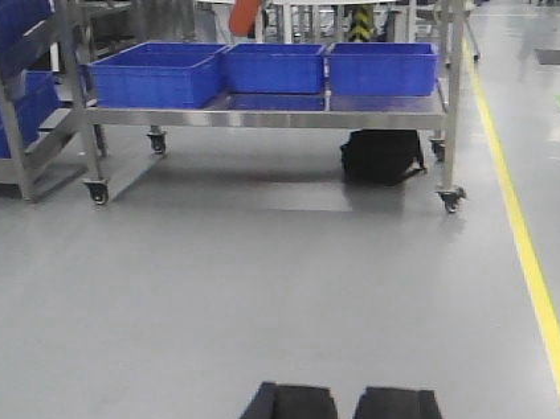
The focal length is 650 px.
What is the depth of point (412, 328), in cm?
189.1
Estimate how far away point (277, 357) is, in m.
1.774
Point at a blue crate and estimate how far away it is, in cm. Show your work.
Location: (154, 73)
Endpoints: (93, 75), (221, 75)
Apparent size = 221 - 93 = 128 px
Real size: about 53.2 cm
Depth = focal length * real size / apparent size = 650 * 53.2 / 128 = 270.2 cm
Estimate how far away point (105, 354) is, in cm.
180.5
